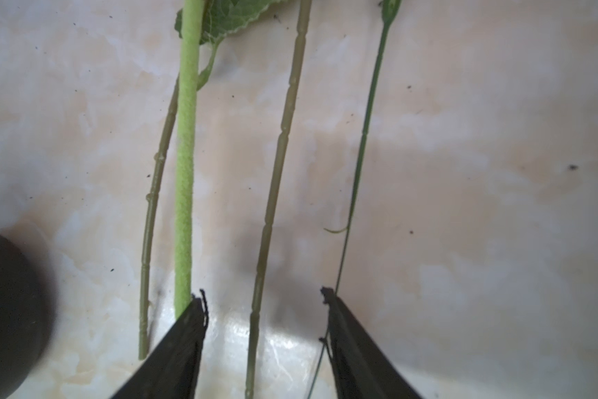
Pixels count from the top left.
Lining the jaws up with the green stem near [270, 206] requires a translation of 1 mm right and 25 mm up.
